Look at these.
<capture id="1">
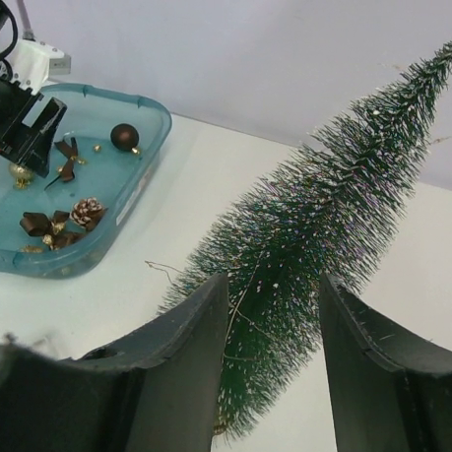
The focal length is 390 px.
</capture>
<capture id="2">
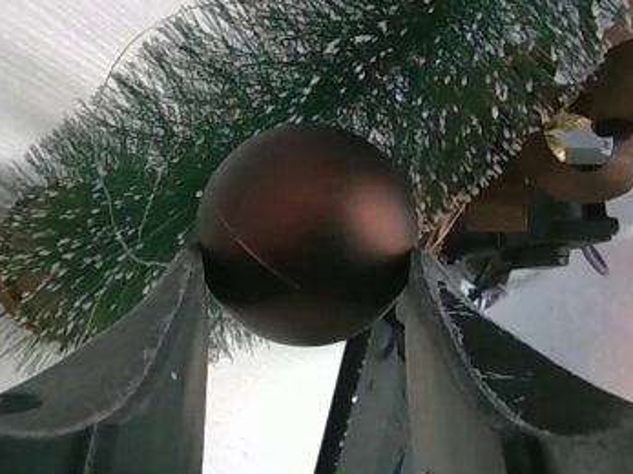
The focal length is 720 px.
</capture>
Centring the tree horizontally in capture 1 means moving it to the left.
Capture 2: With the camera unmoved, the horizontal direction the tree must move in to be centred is left.
